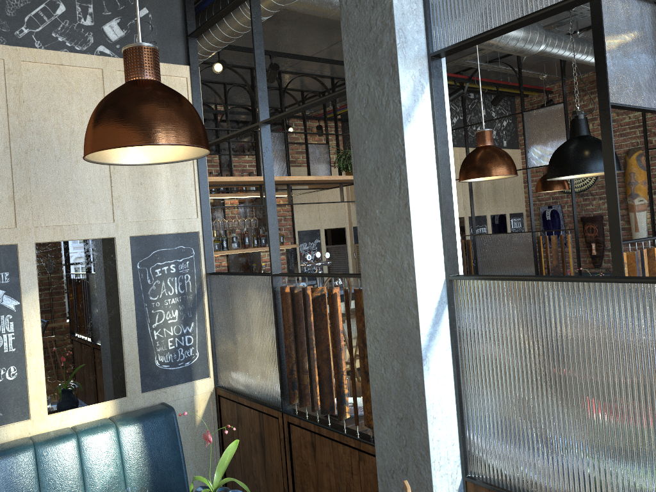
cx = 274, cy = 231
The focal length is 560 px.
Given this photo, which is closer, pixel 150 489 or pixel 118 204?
pixel 150 489

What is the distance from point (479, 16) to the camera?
1.55 metres

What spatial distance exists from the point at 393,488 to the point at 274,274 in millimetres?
996

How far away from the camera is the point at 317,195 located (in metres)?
7.96

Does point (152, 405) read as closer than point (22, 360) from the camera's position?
No

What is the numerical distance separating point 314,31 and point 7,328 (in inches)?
140

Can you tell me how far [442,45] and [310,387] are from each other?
136cm

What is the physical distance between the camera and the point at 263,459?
2.62 meters

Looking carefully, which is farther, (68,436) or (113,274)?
(113,274)

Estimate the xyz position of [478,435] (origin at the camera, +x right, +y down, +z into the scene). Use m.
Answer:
(0.59, 0.59, 1.64)

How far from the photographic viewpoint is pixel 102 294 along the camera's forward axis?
267cm

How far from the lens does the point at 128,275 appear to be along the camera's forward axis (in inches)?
108

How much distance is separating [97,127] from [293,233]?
6.22 metres

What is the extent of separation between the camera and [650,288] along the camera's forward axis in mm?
1240

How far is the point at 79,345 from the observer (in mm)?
2599

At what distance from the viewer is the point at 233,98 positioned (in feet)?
22.8

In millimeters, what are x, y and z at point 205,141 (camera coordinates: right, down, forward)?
(-199, -259, 1618)

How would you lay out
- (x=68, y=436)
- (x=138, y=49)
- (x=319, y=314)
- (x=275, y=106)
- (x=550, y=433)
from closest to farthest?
(x=550, y=433)
(x=138, y=49)
(x=319, y=314)
(x=68, y=436)
(x=275, y=106)

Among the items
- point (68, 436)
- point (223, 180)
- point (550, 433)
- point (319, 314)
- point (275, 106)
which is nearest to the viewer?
point (550, 433)

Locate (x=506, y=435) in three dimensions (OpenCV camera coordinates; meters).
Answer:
(0.64, 0.57, 1.56)

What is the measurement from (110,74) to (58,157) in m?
0.49

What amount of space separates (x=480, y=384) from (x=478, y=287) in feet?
0.92

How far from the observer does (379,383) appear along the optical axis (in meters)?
1.76
